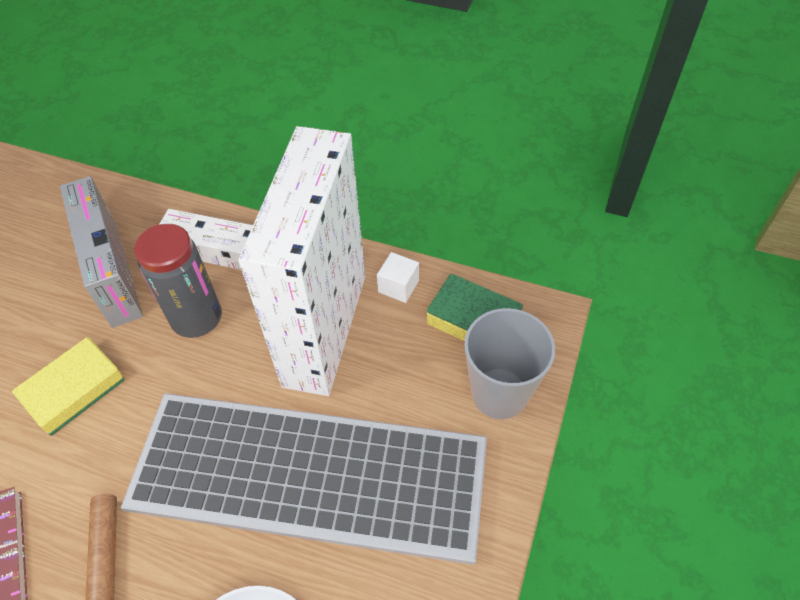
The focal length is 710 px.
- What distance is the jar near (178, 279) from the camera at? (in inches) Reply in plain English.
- Measured from the camera, the jar near (178, 279) is 29.3 inches away.
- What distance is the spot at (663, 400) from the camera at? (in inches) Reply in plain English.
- Measured from the camera, the spot at (663, 400) is 64.8 inches away.
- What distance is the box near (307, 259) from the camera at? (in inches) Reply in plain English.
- Measured from the camera, the box near (307, 259) is 24.1 inches away.
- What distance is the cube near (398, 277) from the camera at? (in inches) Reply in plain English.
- Measured from the camera, the cube near (398, 277) is 33.0 inches away.
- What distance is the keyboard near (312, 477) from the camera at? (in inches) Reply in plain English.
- Measured from the camera, the keyboard near (312, 477) is 28.4 inches away.
